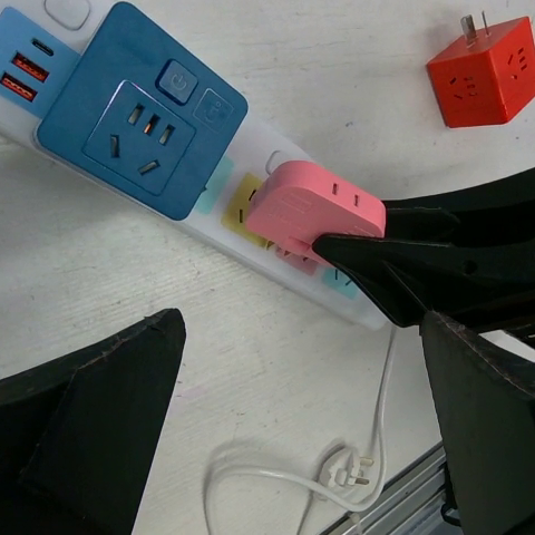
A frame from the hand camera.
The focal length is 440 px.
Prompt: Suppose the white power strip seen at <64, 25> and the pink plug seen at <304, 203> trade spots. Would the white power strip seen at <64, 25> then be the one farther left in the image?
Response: no

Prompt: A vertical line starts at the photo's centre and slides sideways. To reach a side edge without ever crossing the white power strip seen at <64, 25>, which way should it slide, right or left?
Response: right

